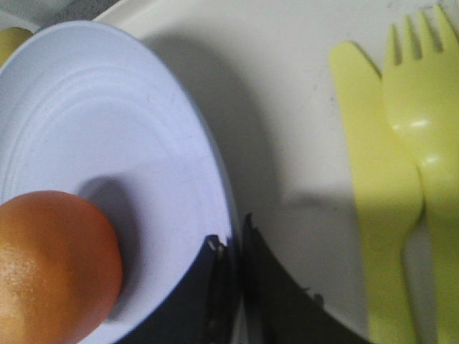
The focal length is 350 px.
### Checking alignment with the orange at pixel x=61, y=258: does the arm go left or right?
left

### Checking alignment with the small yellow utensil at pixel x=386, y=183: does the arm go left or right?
right

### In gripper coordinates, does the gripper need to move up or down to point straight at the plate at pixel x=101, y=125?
up

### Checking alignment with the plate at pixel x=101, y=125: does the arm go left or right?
left

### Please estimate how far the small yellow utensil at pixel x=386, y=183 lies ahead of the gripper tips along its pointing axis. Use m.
0.013 m

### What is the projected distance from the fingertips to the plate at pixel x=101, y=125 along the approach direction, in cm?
8.5 cm

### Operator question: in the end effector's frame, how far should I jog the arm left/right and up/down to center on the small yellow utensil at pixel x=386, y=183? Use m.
right: 0.051 m; up: 0.022 m

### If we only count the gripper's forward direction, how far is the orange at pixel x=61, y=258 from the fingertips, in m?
0.021 m

